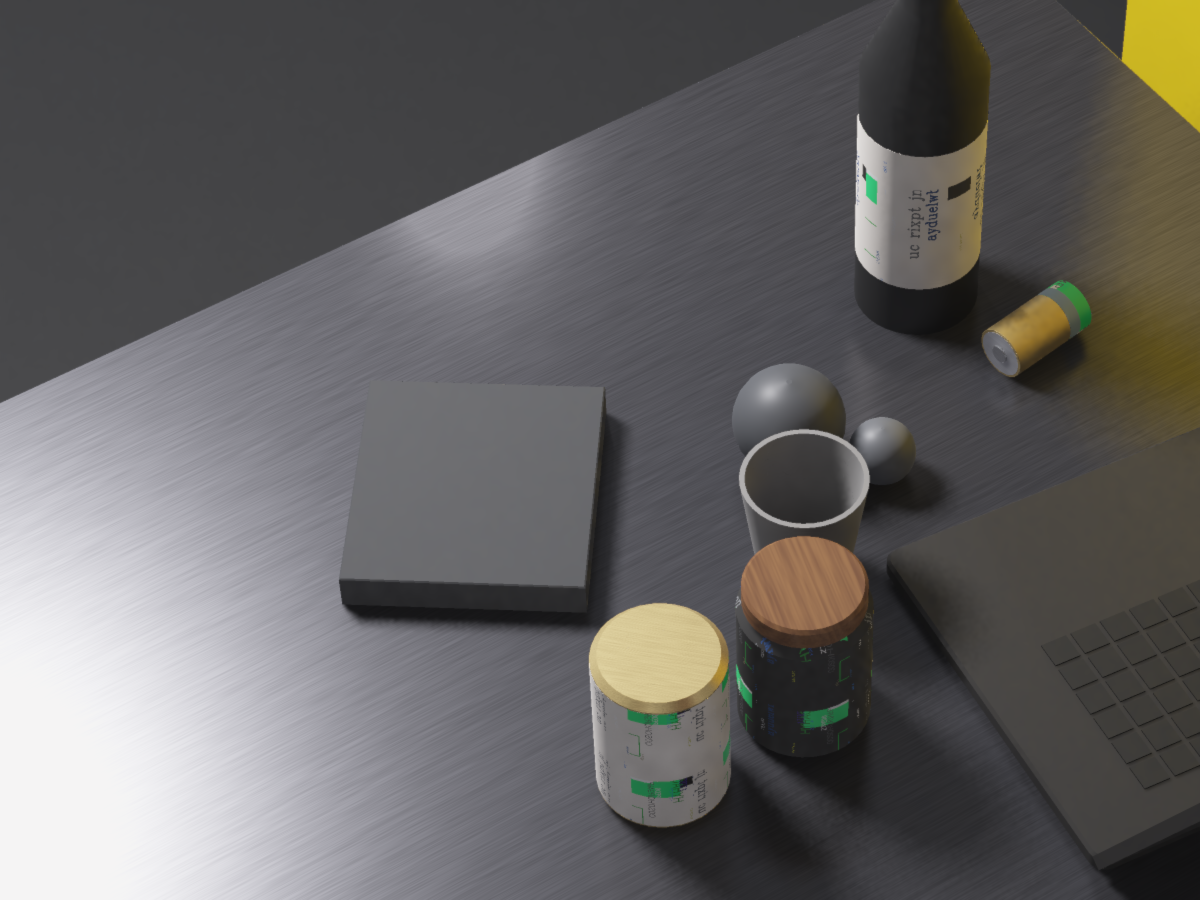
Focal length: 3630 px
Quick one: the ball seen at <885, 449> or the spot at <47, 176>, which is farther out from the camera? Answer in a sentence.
I'd go with the spot at <47, 176>.
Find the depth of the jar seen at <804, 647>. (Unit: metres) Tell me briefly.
Around 1.9 m.
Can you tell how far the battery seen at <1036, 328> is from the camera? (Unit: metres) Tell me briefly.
Roughly 2.2 m.
